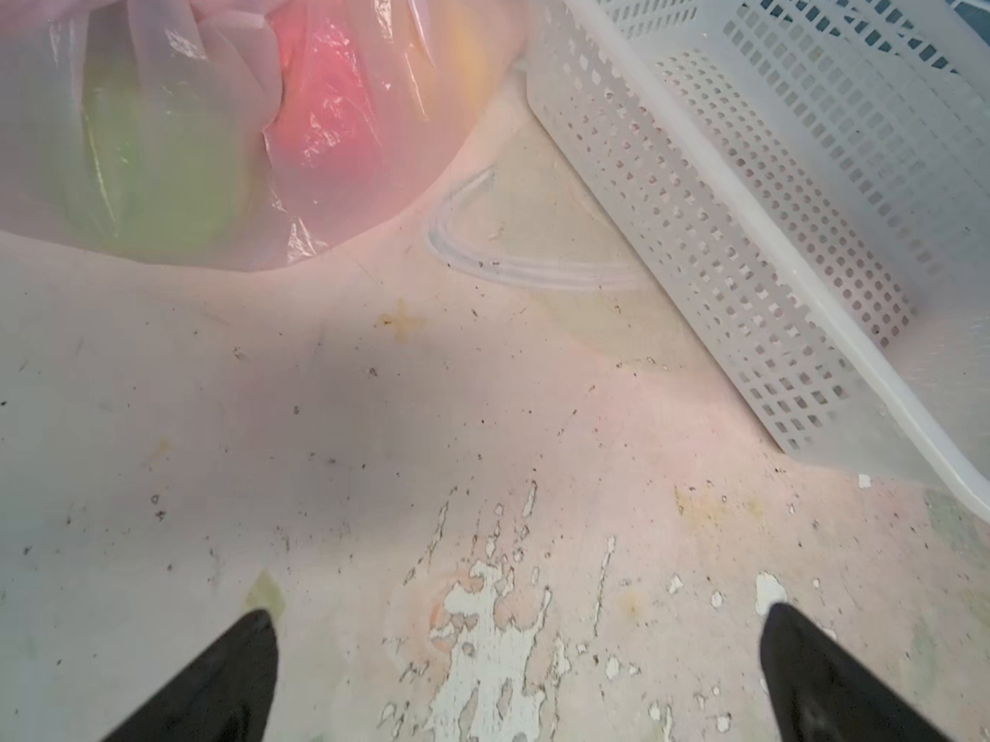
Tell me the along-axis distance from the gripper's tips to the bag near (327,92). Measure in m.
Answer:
0.167 m.
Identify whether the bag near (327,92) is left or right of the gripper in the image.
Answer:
Left.
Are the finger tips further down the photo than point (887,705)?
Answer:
No.
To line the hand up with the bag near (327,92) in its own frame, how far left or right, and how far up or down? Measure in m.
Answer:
0.081 m to the left and 0.079 m up.
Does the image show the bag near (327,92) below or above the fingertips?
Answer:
Above.
